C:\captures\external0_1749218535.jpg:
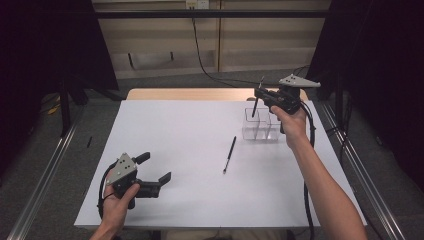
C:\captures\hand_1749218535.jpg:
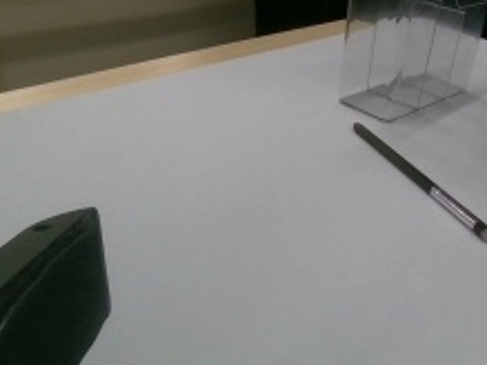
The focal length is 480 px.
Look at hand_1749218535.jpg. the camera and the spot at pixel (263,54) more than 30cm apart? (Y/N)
Y
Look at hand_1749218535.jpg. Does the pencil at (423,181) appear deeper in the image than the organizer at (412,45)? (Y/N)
N
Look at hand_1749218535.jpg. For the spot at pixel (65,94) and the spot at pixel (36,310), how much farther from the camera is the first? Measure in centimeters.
42.4cm
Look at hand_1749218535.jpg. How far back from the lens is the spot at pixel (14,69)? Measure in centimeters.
145.3cm
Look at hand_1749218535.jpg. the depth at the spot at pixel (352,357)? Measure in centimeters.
20.1cm
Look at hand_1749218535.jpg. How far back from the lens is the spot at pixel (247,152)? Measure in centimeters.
35.0cm
